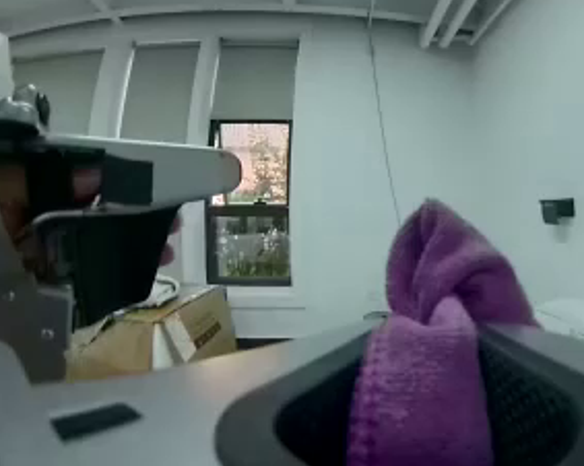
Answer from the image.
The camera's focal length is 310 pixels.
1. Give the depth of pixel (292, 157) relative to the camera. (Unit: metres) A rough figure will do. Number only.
2.5
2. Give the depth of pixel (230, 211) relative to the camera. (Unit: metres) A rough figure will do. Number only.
2.8
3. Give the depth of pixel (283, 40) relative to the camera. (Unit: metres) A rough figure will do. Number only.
2.5
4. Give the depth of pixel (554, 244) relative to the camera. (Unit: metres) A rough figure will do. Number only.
1.3
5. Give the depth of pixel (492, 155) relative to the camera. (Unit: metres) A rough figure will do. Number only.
1.9
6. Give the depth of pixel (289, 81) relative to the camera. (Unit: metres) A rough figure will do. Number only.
2.6
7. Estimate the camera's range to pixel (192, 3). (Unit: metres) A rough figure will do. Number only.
2.3
